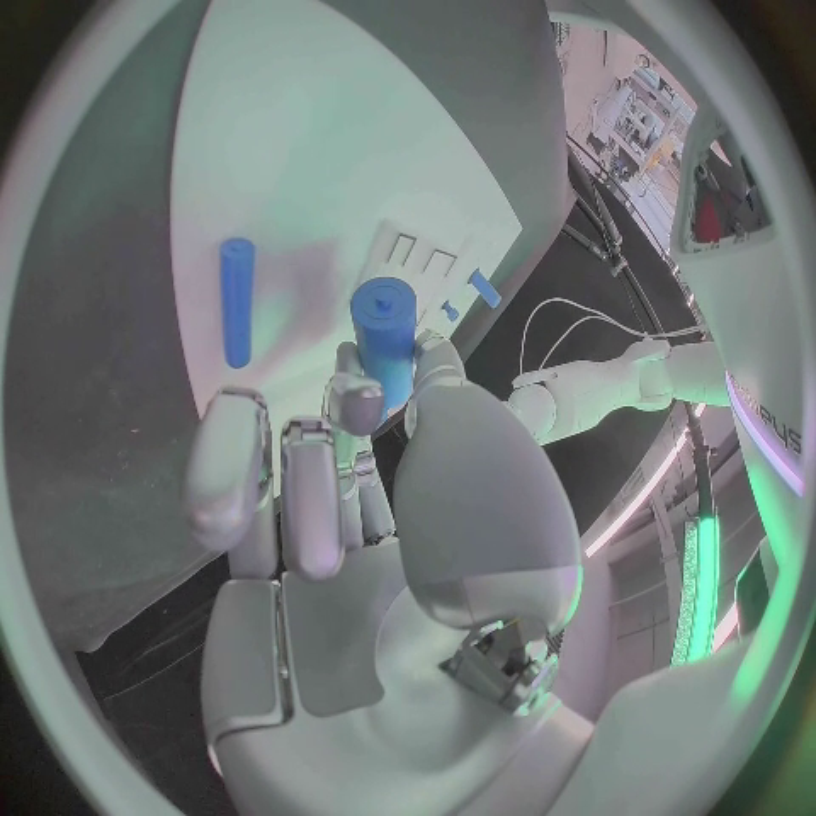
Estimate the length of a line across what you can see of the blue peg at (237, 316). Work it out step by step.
Real size ≈ 4.9 cm
Edges: (237, 238), (237, 368)
Size in pixels = 368 - 238 = 130 px
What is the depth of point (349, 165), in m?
0.082
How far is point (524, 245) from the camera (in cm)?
35.5
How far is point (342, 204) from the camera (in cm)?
9.6
